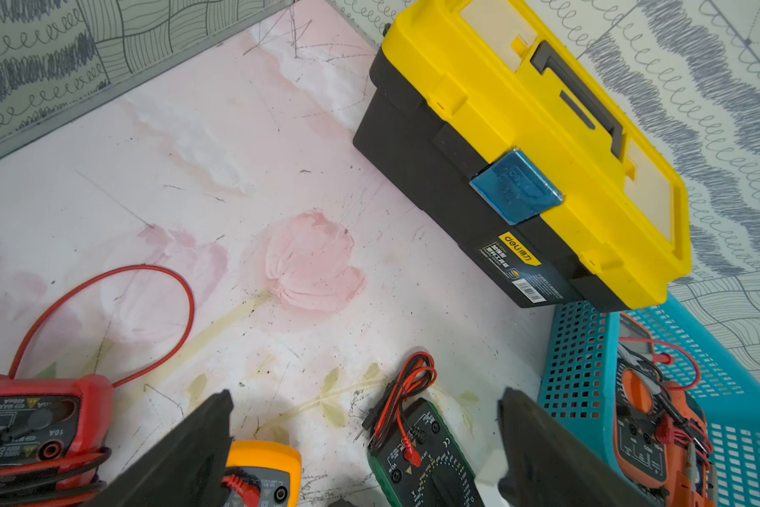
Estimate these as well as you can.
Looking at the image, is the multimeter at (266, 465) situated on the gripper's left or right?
Left
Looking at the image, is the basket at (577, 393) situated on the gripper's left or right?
Right
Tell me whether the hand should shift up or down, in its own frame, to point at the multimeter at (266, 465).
Down
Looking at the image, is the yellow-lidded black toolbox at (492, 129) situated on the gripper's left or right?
Right
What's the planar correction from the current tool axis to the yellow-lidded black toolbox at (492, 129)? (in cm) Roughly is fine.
11 centimetres right / 6 centimetres up
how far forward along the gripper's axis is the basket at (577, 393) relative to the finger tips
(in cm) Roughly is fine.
15 centimetres
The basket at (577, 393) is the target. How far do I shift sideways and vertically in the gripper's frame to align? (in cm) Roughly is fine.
23 centimetres right / 19 centimetres down
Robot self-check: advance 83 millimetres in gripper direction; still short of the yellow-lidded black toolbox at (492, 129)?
Yep
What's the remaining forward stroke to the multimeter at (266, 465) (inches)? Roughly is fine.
2 inches
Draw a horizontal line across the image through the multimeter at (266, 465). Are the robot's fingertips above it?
Yep
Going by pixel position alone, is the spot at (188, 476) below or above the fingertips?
Below
